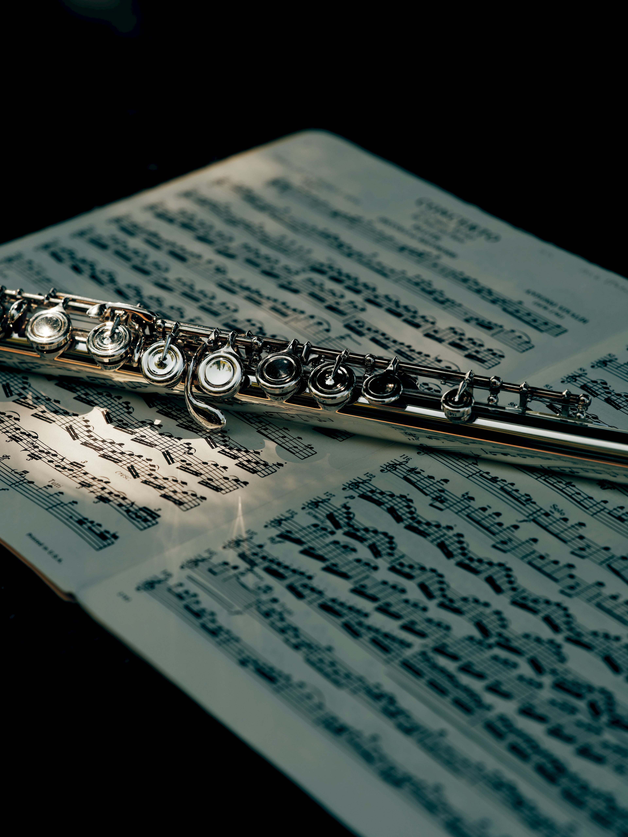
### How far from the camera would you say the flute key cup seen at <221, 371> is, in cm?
40.7 centimeters from the camera.

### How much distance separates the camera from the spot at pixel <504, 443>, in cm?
Depth: 39.1 centimeters.

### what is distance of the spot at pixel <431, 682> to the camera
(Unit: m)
Maybe 0.340 meters.

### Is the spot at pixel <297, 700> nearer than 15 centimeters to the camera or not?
no

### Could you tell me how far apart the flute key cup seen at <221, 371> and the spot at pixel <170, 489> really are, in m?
approx 0.043 meters

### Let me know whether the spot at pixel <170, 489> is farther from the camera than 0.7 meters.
no

